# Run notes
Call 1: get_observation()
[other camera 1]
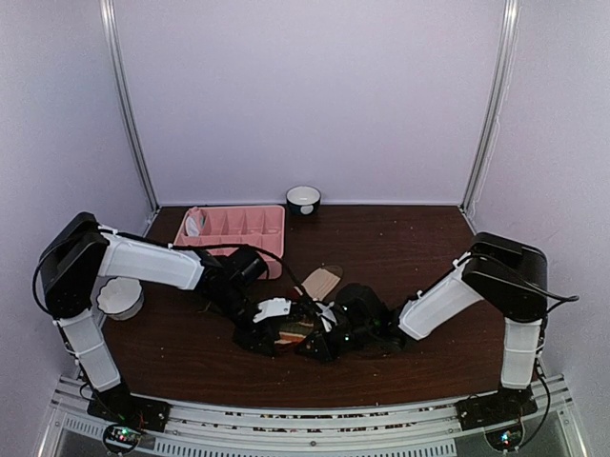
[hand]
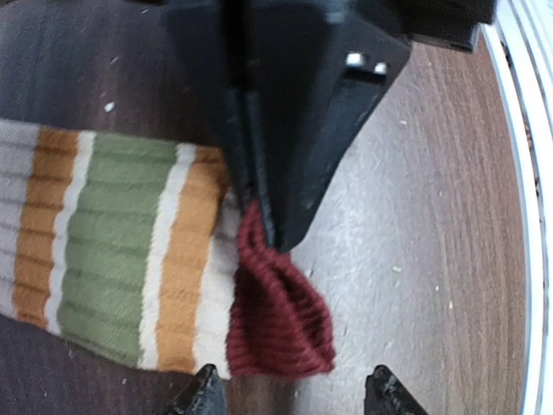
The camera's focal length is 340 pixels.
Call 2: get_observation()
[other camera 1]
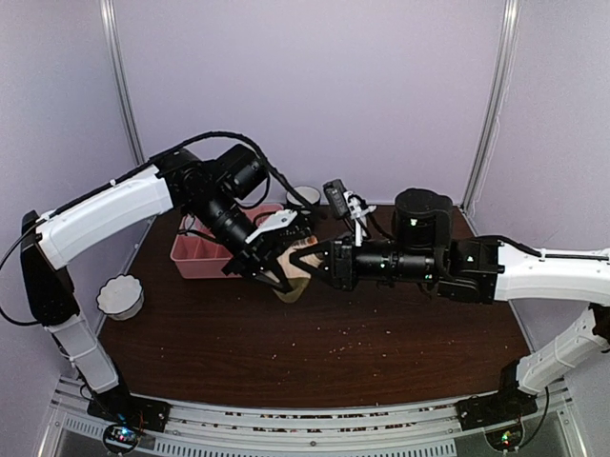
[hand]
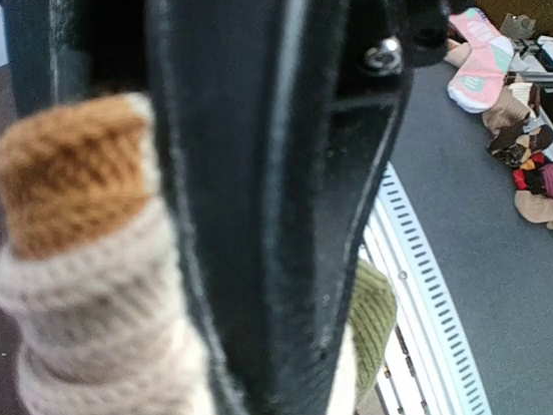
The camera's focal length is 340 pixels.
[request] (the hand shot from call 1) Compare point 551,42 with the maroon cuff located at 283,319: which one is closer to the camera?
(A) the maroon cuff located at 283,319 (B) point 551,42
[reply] (A)
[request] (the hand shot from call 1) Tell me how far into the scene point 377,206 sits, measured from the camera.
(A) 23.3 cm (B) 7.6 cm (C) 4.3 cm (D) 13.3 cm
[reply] (D)
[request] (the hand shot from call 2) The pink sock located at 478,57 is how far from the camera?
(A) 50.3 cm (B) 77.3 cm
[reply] (A)
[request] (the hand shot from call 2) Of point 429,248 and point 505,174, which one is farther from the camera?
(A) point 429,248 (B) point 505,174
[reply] (B)
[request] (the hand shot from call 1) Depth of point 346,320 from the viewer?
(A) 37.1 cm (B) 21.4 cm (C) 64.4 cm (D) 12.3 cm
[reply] (D)
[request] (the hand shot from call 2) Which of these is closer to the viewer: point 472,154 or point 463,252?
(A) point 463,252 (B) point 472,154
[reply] (A)
